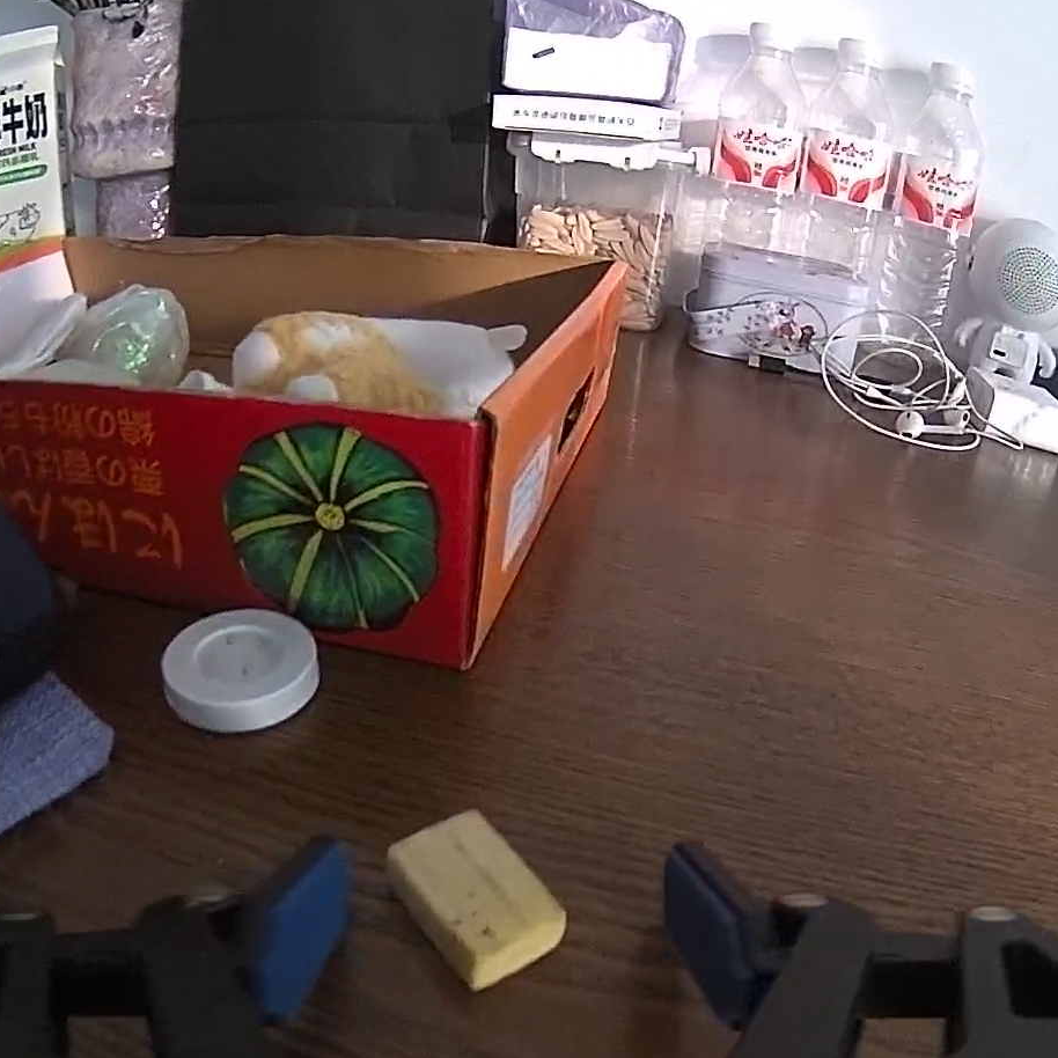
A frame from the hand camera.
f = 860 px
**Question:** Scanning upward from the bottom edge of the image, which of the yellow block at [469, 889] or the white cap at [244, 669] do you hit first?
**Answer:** the yellow block

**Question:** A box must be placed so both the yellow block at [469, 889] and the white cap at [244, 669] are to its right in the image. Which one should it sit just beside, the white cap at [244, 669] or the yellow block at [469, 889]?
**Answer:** the white cap

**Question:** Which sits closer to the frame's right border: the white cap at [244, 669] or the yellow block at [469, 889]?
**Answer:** the yellow block

